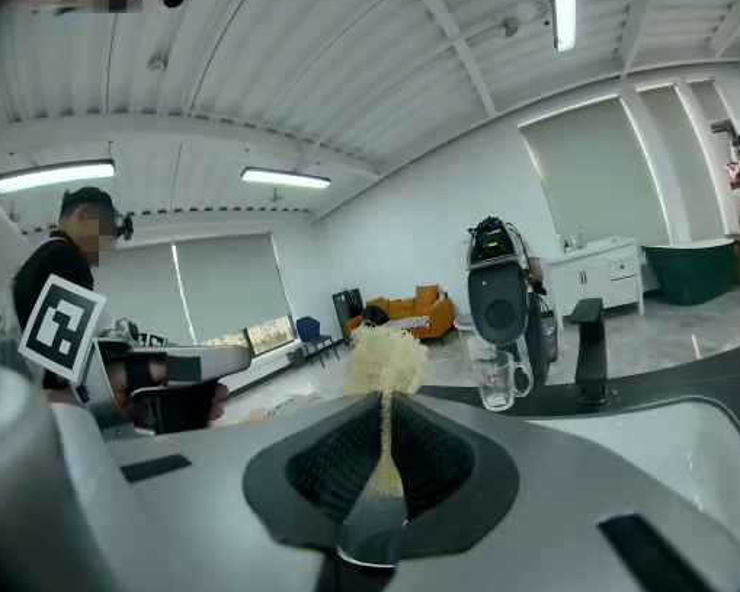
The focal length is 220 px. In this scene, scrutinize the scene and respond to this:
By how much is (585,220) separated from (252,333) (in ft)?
16.736

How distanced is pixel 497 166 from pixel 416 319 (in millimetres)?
2332

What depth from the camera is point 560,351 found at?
1528mm

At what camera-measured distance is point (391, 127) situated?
2.295m

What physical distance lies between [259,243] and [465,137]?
12.462ft

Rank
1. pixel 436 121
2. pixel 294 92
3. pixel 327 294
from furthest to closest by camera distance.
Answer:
pixel 327 294 > pixel 436 121 > pixel 294 92

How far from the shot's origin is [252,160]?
2.245 meters

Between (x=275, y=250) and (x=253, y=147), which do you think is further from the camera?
(x=275, y=250)

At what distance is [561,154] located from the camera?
179.8cm

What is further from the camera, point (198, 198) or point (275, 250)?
point (275, 250)

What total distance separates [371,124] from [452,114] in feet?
3.492

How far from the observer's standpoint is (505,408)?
1.162ft

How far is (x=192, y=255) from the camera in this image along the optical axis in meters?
2.966

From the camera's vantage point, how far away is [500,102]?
1846mm

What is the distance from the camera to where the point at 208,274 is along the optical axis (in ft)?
10.251

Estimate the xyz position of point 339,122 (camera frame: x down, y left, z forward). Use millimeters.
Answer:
(-1894, 370, 2027)

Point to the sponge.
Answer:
[385, 354]

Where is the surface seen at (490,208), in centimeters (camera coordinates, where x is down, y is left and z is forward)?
(-114.1, -156.4, 248.8)
